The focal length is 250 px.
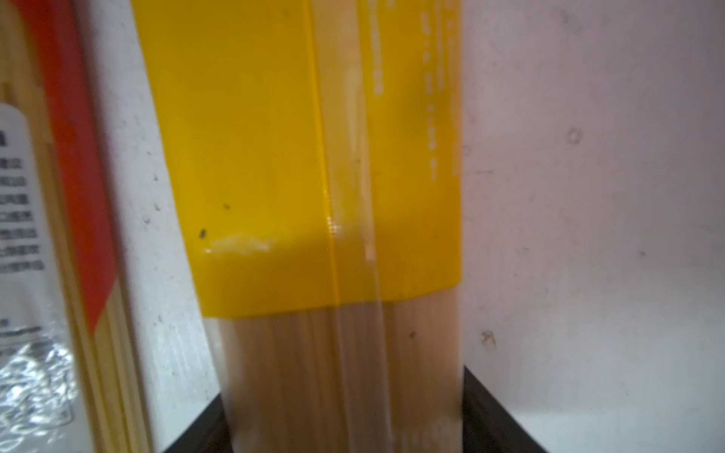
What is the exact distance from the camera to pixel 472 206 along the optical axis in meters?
0.086

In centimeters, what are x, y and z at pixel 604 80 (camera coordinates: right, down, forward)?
(8.0, -4.2, 7.8)

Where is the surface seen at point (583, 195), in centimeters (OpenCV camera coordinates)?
(7.9, -0.9, 8.4)

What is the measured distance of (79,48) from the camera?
0.080 meters

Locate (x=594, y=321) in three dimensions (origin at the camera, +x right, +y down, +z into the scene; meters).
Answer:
(0.089, 0.032, 0.091)

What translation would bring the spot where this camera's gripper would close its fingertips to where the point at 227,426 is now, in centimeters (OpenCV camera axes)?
(-3.0, -0.1, -2.8)

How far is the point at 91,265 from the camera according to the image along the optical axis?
0.276 ft

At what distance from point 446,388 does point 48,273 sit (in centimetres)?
12.1

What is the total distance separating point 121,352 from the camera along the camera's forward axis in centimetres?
9.4

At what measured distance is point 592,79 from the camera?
79 millimetres

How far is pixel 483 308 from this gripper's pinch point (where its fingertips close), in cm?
5.5

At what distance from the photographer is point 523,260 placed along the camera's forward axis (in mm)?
88

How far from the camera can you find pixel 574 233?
8.6cm

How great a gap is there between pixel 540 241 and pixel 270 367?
93mm

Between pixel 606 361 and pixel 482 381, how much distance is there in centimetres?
4.5

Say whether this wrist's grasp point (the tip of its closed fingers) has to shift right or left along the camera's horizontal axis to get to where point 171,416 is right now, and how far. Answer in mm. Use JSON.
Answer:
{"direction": "left", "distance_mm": 72}

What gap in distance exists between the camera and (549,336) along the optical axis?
0.093 meters

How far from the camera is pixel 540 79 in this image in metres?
0.079

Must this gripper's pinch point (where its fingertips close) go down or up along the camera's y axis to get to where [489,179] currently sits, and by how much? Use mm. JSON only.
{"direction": "up", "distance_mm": 65}

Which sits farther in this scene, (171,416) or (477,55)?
(171,416)

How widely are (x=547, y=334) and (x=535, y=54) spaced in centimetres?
8.9

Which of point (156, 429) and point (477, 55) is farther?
point (156, 429)

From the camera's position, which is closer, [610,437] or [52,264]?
[52,264]

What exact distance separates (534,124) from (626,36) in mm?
34

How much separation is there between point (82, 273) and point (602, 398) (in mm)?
189
